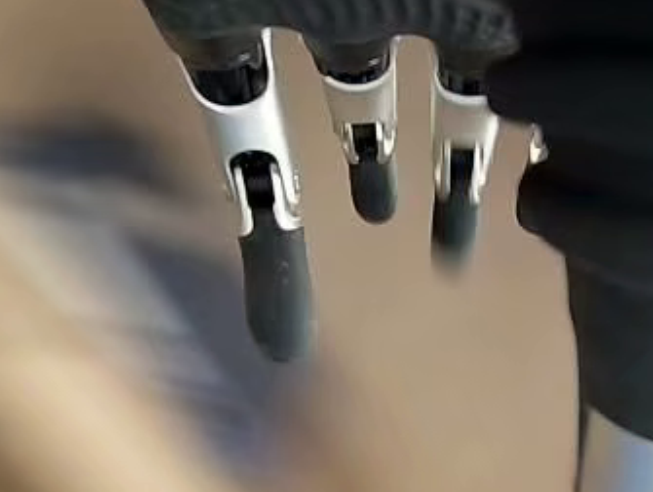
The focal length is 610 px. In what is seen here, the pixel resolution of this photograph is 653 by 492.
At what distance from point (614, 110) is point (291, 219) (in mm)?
116

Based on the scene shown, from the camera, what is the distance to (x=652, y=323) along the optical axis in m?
0.063

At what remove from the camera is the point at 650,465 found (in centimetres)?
7.0

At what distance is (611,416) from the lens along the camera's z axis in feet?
0.241

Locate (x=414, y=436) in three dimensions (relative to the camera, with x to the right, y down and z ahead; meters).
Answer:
(0.091, 0.199, 0.615)

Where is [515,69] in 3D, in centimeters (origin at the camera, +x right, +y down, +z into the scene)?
(2.0, -1.8, 6.5)

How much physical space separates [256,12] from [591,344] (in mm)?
61

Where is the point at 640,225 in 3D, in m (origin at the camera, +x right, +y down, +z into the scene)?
(0.031, -0.002, 0.059)

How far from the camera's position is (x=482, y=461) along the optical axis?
1.954 ft

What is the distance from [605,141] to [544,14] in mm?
13

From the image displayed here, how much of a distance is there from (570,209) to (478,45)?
0.036m

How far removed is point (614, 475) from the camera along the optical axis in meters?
0.075

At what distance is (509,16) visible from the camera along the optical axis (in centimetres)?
6.6

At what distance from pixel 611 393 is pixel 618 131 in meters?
0.034

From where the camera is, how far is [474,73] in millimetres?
122

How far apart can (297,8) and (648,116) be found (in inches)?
1.90

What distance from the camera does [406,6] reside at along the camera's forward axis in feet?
0.260

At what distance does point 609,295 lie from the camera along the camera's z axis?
0.067m
